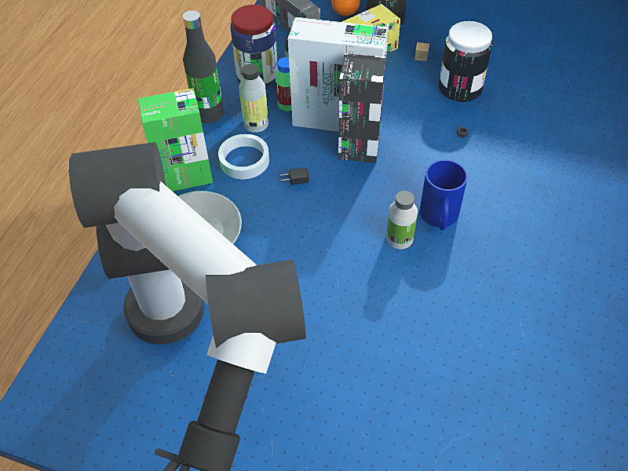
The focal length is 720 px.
the spot at (x=320, y=332) vs the cube at (x=421, y=51) closest:
the spot at (x=320, y=332)
camera depth of the bottle at (x=202, y=70):
1.3 m
camera-to-box at (x=324, y=66) distance:
1.3 m
estimated 3D distance, the spot at (x=104, y=68) to the spot at (x=320, y=332):
2.0 m
the spot at (x=133, y=328) depth value:
1.1 m
camera depth of the spot at (x=136, y=58):
2.8 m
